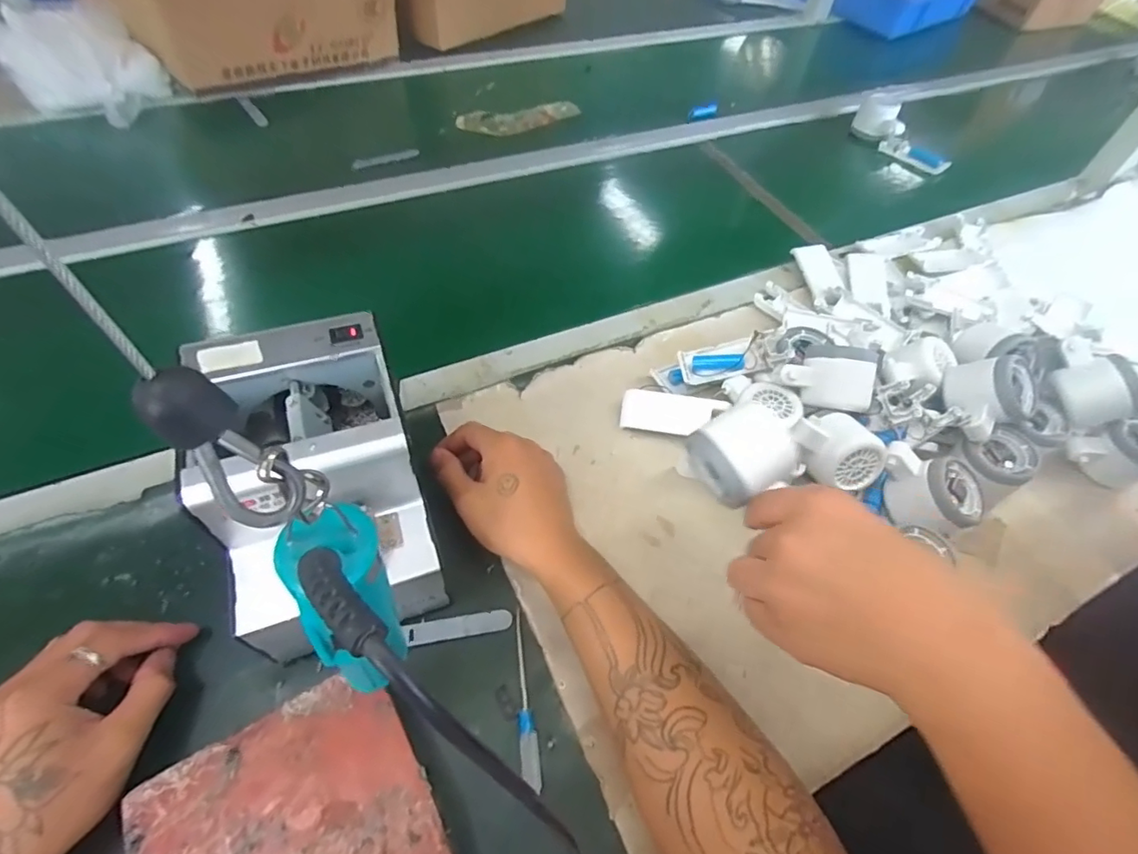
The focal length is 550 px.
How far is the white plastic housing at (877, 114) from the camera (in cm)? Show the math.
Edge pixels: (849, 128), (905, 128)
Physical span ≈ 9.1 cm
Span in pixels = 905 - 849 = 56 px
Distance = focal length × physical span / span in pixels = 550 × 9.1 / 56 = 89.4 cm
